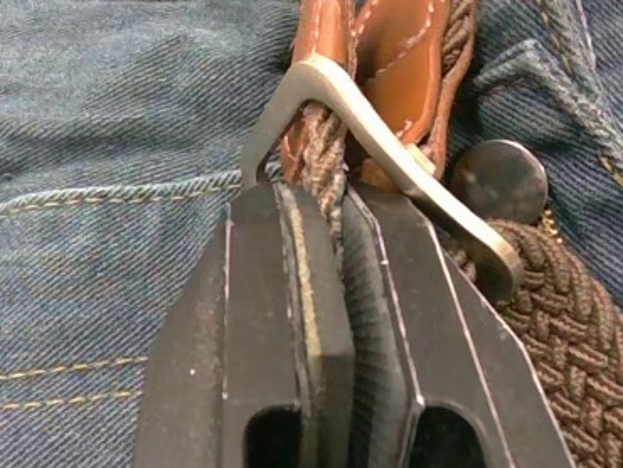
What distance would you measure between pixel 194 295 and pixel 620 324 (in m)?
0.052

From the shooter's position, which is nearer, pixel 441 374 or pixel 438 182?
pixel 441 374

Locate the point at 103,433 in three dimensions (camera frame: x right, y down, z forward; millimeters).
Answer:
(-32, 30, 102)

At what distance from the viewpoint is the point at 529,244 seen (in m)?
0.089

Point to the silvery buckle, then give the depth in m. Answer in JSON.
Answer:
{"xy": [378, 147], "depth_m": 0.085}

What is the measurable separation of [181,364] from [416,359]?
2.2cm

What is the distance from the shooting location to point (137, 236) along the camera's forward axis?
0.116 meters

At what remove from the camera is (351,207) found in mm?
81

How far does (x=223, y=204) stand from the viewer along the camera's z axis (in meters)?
0.118

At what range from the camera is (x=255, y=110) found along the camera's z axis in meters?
0.127

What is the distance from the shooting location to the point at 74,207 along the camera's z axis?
0.120m

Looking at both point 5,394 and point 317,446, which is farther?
point 5,394

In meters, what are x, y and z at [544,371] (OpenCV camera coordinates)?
(0.028, 0.016, 0.083)

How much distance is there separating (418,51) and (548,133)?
26 mm

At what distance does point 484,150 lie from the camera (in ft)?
0.338

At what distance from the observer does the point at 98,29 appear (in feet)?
0.480

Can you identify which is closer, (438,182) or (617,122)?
(438,182)

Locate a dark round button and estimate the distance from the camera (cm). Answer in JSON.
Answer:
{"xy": [500, 182], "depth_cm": 10.0}

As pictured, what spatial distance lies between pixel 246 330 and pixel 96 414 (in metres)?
0.052
